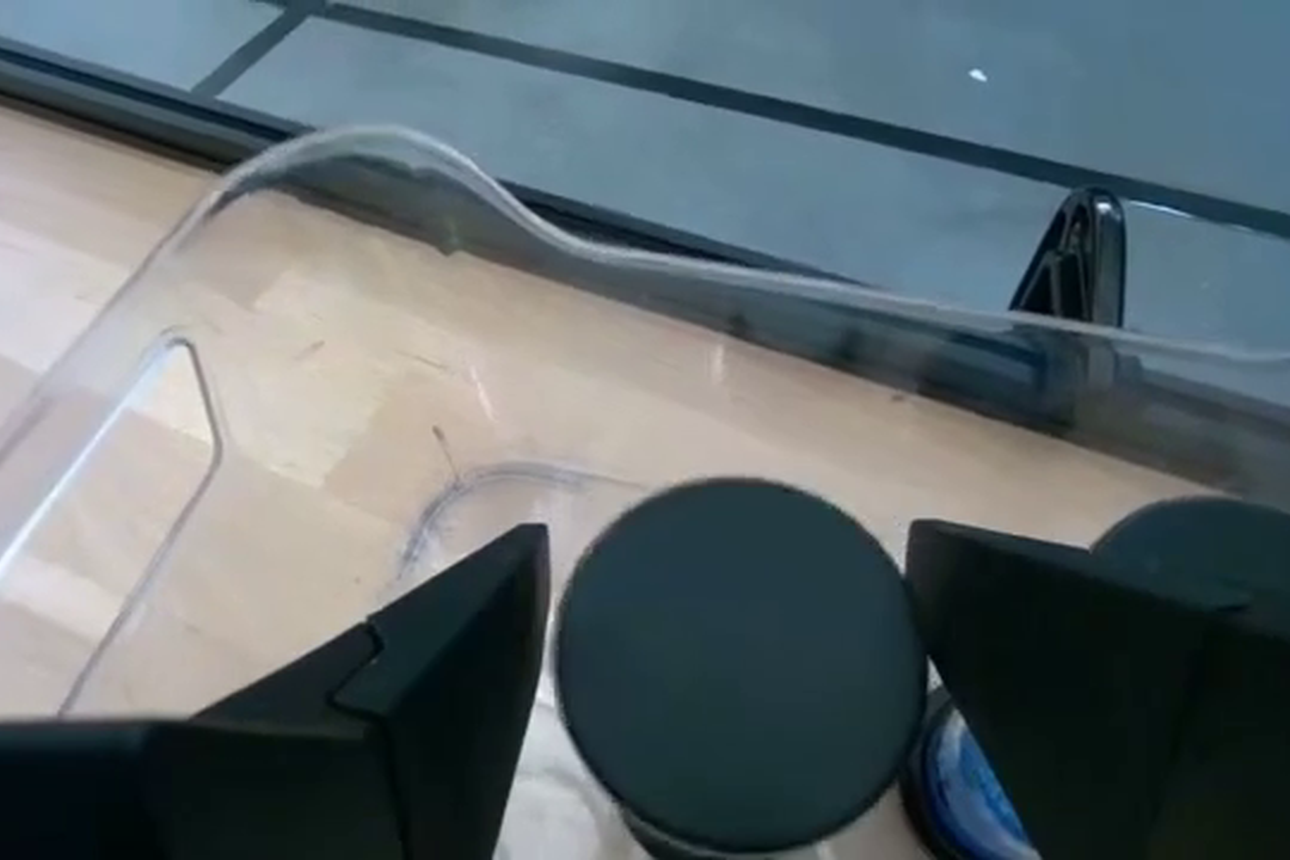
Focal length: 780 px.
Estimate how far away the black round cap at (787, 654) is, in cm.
9.7
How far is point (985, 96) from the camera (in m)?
1.681
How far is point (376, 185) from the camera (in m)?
0.282
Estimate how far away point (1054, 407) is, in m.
0.227
